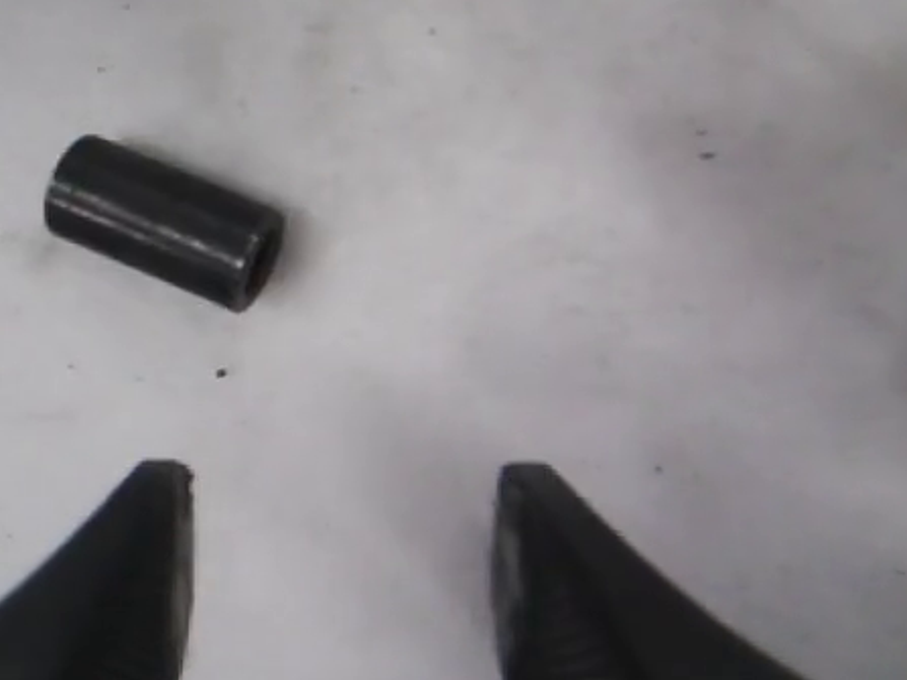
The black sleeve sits 150 mm from the camera.
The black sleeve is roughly 17 mm across.
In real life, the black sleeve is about 37 mm long.
